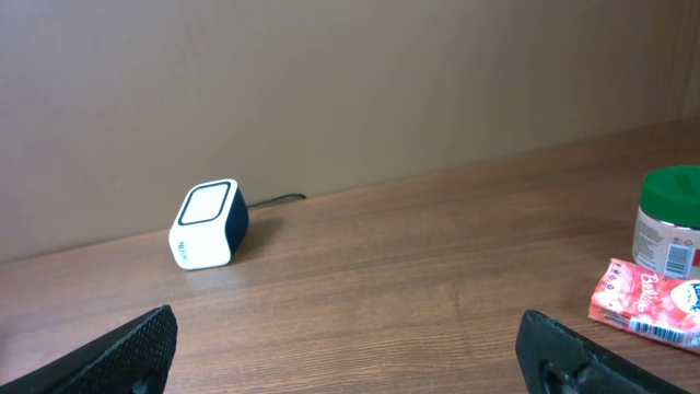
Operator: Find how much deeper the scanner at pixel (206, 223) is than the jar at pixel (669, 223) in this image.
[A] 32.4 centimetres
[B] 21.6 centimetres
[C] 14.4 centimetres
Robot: B
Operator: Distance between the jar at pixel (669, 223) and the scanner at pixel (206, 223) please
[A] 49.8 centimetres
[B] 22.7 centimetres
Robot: A
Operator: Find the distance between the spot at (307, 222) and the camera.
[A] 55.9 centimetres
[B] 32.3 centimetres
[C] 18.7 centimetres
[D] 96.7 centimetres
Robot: A
